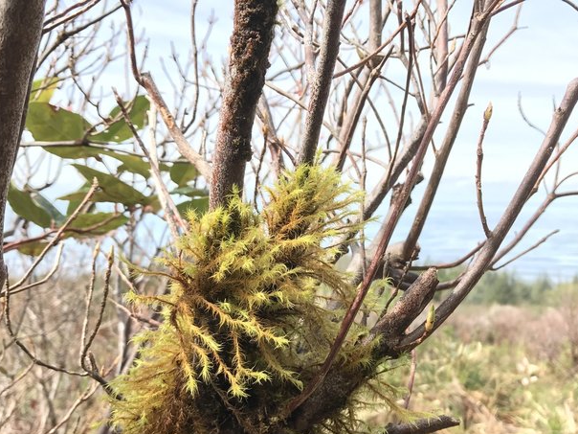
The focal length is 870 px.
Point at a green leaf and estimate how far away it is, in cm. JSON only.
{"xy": [110, 188], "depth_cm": 61.7}
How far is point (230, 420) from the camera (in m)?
0.437
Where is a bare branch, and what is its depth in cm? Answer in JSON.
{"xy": [411, 430], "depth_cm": 49.0}
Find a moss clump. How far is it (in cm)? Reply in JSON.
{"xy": [245, 355], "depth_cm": 42.1}
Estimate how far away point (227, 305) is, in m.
0.415
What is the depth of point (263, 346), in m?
0.417
